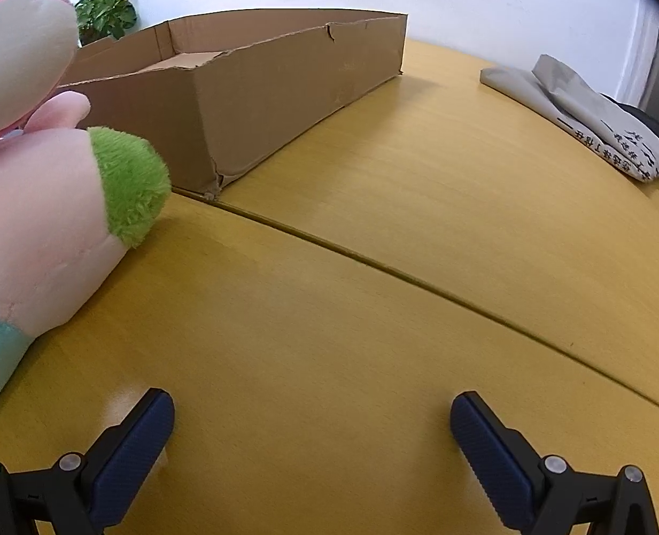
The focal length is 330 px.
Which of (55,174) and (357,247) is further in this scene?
(357,247)

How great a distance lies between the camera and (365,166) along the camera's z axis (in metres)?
0.214

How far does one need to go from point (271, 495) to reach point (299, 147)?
21.4 centimetres

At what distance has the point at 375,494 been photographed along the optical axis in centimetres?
8.9

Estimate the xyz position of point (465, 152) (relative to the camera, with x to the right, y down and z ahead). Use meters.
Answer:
(0.112, -0.095, 0.242)

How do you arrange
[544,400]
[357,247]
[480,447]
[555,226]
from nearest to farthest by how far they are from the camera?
[480,447], [544,400], [357,247], [555,226]

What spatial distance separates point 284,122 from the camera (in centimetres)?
21.1

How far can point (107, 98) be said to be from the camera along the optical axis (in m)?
0.156

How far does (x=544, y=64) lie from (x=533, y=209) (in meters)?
0.386

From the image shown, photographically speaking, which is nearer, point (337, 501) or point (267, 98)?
point (337, 501)

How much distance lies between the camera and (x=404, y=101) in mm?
310

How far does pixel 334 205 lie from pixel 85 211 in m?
0.127

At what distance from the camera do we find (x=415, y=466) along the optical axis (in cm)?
9.6

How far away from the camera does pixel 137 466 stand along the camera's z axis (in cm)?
6.9

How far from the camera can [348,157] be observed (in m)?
0.220

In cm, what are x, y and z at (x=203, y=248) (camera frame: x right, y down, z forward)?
(-6.4, -1.1, 15.9)

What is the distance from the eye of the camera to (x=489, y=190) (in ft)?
0.682

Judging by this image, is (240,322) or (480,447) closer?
(480,447)

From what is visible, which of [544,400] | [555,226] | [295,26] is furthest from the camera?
[295,26]

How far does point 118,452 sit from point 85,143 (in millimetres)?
117

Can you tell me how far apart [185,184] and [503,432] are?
202 millimetres

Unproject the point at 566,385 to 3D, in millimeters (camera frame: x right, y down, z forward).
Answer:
(111, 51, 116)

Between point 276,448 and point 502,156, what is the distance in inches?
10.89
